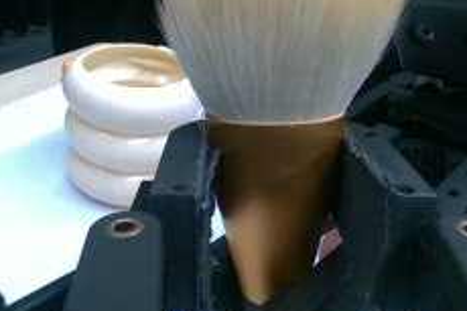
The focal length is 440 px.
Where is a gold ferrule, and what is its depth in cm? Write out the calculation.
Pixel: (277, 175)
Endpoints: (222, 212), (330, 209)
Apparent size = sqrt((330 - 222)^2 + (212 - 209)^2) = 108 px
True size ≈ 2.3 cm
Distance = focal length * true size / apparent size = 440 * 2.3 / 108 = 9.4 cm
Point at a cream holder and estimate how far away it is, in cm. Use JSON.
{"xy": [114, 161], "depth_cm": 30.8}
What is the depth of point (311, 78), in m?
0.080
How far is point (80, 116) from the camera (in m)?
0.306
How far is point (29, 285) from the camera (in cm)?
26.7
